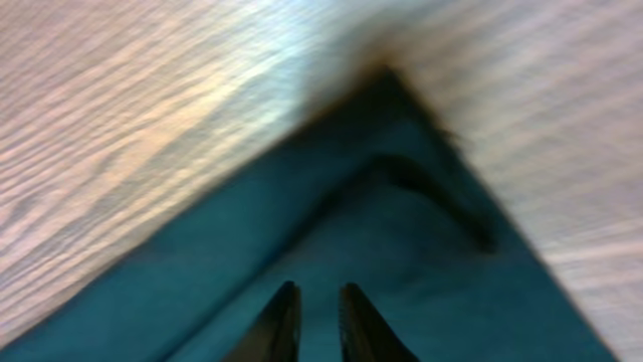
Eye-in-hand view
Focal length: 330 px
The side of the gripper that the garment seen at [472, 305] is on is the right.
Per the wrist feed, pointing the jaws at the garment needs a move down.
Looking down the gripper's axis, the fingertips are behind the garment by 5.2 cm.
